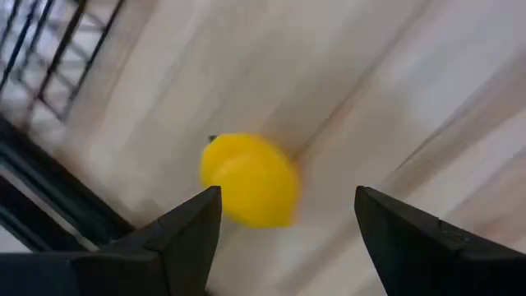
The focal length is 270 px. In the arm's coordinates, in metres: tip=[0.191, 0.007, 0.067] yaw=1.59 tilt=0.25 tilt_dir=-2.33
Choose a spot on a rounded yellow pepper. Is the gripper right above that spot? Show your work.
Rounded yellow pepper: at (250, 178)
Spot straight below the gripper: (301, 158)
Offset right in the picture ≈ -0.028 m
Offset up in the picture ≈ -0.006 m
Picture right, in the arm's axes = (cos(yaw), sin(yaw)) = (cos(1.59), sin(1.59)) = (-0.019, 1.000)
Picture up, in the arm's axes = (-sin(yaw), cos(yaw)) = (-1.000, -0.019)
Move = offset right * picture right + offset up * picture up = -0.028 * (-0.019, 1.000) + (-0.006) * (-1.000, -0.019) = (0.007, -0.028) m
New position = tip + move = (0.191, 0.007) + (0.007, -0.028) = (0.198, -0.021) m
Length of the move = sqrt(0.007^2 + (-0.028)^2) = 0.029 m
Lined up (within 0.02 m)? 0.029 >= 0.02, so no
